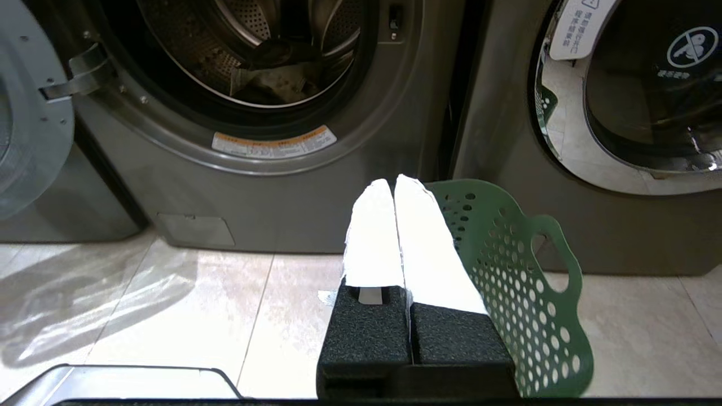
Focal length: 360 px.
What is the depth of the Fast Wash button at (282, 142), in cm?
72.6
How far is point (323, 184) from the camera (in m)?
0.759
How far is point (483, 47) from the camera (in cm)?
53.9
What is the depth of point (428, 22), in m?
0.524
